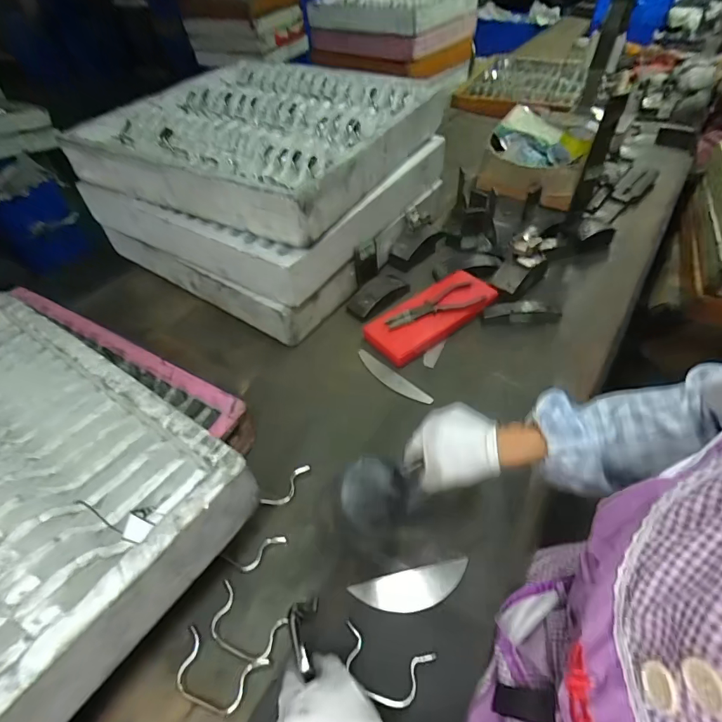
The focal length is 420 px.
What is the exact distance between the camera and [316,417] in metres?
0.651

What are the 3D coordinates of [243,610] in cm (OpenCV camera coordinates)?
(-13.1, 27.9, 47.1)

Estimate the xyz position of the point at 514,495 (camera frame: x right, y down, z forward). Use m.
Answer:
(0.209, 0.184, 0.575)

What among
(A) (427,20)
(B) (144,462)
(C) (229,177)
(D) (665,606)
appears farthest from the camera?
(A) (427,20)

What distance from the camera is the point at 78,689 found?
0.335 meters

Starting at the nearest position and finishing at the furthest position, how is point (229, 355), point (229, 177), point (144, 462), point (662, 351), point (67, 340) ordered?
point (144, 462) < point (67, 340) < point (229, 177) < point (229, 355) < point (662, 351)

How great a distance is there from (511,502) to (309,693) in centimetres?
34.1

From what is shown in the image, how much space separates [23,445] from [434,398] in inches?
20.89

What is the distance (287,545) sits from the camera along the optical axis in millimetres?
516

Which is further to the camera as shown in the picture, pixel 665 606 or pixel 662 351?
pixel 662 351

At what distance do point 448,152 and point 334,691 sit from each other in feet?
3.947

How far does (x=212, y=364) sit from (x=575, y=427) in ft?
1.886

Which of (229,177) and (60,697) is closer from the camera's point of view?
(60,697)

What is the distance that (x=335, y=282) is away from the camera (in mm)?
773

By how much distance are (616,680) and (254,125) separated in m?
0.880

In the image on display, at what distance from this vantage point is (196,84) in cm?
94.9

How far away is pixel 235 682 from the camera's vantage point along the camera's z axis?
432mm

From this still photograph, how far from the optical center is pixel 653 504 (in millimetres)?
253

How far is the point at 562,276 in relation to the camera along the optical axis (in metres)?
0.872

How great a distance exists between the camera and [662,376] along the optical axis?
56.45 inches

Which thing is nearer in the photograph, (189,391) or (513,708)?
(513,708)

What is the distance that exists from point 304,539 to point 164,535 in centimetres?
20.2

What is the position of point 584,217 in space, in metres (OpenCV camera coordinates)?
(0.495, -0.318, 0.935)
